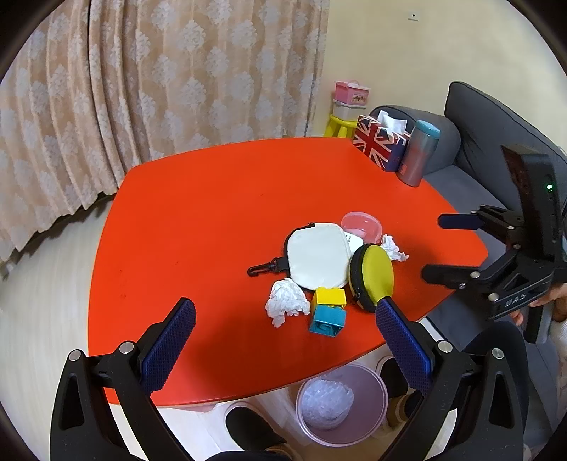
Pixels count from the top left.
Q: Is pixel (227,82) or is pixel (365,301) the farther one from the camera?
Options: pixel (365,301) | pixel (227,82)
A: pixel (227,82)
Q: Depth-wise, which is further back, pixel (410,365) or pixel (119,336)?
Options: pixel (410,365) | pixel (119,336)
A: pixel (119,336)
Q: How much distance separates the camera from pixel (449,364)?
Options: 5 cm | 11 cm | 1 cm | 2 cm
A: 5 cm
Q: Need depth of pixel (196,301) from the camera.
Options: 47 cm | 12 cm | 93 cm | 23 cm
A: 23 cm
